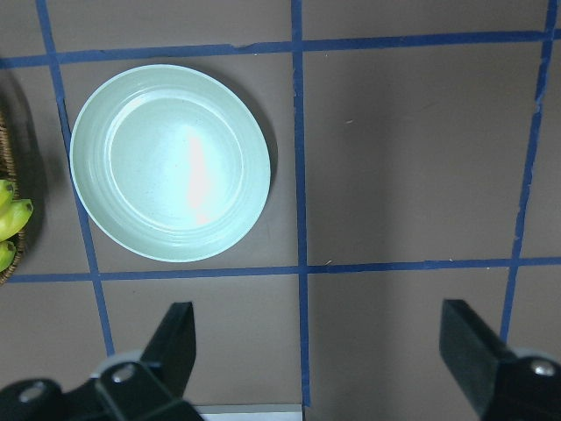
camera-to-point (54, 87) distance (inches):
16.0
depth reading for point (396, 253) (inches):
18.1
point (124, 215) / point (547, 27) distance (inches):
18.1
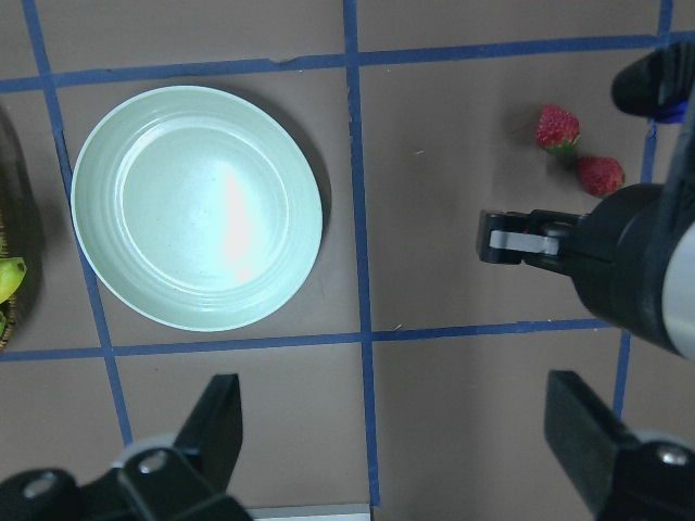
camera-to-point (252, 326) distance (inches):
18.2
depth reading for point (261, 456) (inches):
20.0
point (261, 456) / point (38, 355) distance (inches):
9.1
